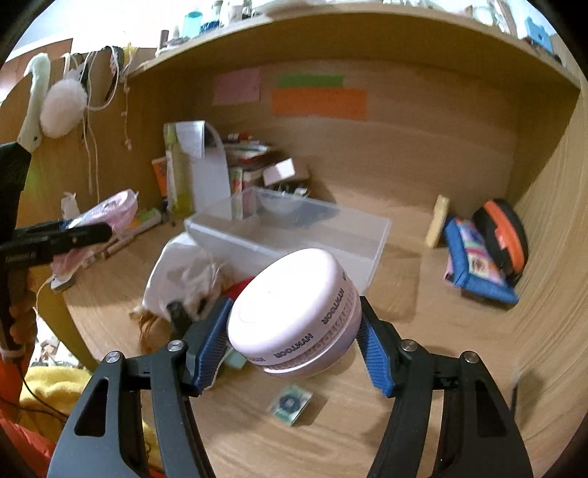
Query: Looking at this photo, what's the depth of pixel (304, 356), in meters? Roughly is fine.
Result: about 0.08 m
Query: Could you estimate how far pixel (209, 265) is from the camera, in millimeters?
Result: about 230 mm
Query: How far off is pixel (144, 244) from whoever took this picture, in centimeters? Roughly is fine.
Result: about 39 cm
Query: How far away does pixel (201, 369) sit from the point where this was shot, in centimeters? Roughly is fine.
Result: about 6 cm
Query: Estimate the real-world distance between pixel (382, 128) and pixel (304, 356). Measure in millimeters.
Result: about 422 mm
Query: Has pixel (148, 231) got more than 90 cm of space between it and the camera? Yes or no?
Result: no
